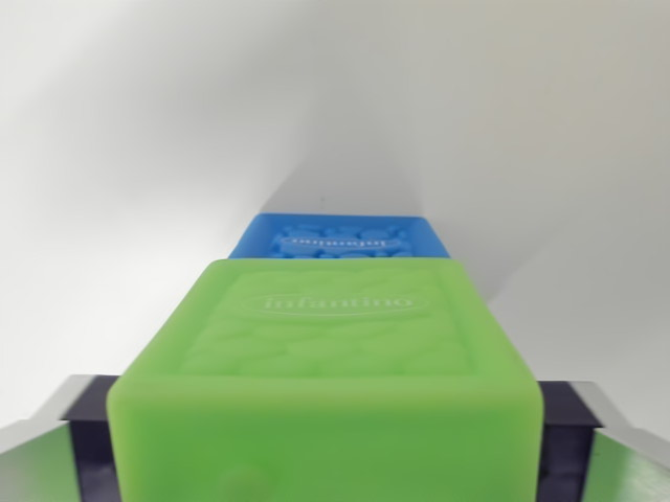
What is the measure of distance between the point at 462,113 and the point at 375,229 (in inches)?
1.70

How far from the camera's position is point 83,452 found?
0.090 m

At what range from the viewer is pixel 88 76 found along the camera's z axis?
0.156m

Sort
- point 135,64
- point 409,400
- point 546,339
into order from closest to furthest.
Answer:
point 409,400
point 135,64
point 546,339

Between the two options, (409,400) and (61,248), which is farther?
(61,248)

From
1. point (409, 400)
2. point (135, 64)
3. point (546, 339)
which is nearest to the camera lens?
point (409, 400)

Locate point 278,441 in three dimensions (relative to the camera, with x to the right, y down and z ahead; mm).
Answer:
(-9, 25, 70)

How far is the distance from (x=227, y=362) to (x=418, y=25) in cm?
11.6

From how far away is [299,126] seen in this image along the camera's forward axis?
16.0 cm

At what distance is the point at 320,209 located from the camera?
167 millimetres

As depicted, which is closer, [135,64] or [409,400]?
[409,400]

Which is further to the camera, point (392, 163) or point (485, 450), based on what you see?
point (392, 163)

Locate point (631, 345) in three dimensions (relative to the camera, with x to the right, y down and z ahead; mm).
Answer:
(97, 31, 180)

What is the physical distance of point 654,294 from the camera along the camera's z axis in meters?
0.175

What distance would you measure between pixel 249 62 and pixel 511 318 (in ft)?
0.380

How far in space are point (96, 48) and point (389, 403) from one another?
13.8cm

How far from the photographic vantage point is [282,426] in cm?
7.0

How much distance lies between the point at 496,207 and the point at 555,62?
0.147 ft

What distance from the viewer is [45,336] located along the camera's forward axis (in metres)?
0.180

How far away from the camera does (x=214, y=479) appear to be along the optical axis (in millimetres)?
72

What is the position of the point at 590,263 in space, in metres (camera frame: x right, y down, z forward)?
(0.080, 0.003, 0.172)

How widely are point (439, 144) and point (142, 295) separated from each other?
107 millimetres

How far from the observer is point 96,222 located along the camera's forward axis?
0.169 metres
